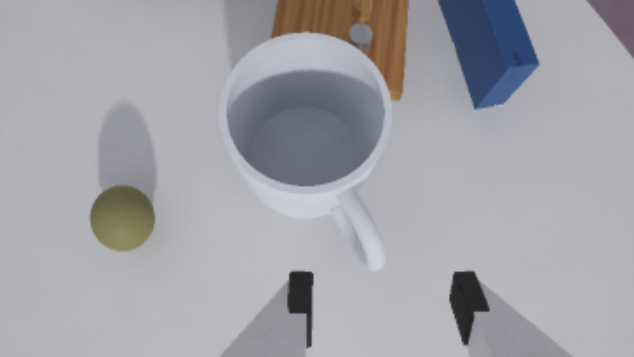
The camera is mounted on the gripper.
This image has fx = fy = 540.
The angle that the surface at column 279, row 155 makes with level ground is 0°.
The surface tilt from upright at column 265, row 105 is 4°.
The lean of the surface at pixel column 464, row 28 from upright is 0°.
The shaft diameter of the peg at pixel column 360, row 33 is 1.4 cm.
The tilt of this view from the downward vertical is 14°.
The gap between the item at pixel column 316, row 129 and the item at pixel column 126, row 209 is 5.8 cm.
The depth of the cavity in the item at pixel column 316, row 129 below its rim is 8.6 cm.
